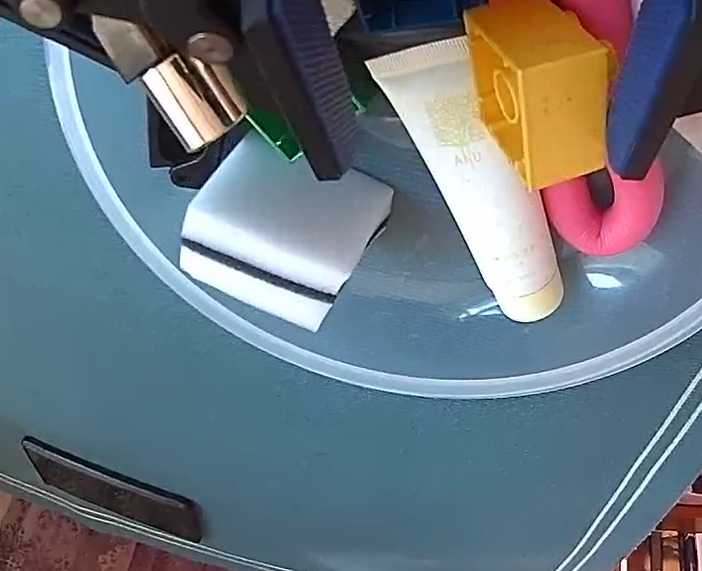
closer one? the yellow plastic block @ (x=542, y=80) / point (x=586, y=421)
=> The yellow plastic block @ (x=542, y=80).
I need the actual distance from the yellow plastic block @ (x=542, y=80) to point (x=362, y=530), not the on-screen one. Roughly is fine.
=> Approximately 0.36 m.
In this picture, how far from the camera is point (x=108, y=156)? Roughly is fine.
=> Approximately 0.19 m.
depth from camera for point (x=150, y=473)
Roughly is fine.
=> Approximately 0.42 m.
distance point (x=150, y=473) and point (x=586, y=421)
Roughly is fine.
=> Approximately 0.32 m.
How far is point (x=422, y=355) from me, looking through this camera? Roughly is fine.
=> Approximately 0.21 m.
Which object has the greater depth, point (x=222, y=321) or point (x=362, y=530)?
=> Point (x=362, y=530).
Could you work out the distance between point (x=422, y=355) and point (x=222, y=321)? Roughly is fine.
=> Approximately 0.07 m.
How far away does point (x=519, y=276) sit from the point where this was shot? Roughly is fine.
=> Approximately 0.18 m.
